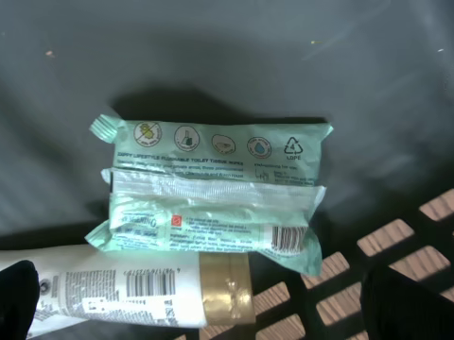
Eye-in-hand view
Side of the shiny gold cap @ (224, 267) with respect to the end effector: left or right? Right, as far as I can tell.
how far in front of the tool tip is the shiny gold cap @ (224, 267), along the approach
Give it in inches. No need to be exact. I'd say 2 inches.
